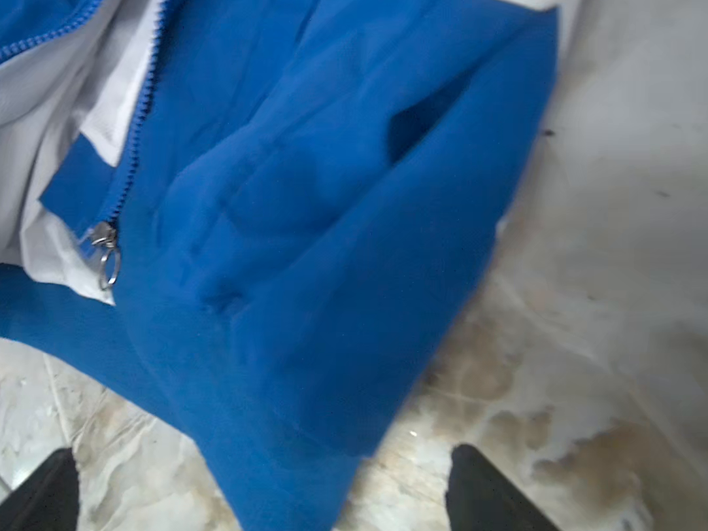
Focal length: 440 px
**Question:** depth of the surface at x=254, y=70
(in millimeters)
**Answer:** 173 mm.

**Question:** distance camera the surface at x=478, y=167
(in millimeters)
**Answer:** 130 mm.

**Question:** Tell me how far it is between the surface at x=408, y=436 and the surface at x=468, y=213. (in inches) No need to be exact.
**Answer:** 3 in.

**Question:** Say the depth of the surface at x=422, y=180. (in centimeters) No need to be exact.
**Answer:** 13 cm.

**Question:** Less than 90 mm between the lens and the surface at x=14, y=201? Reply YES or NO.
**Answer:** NO.

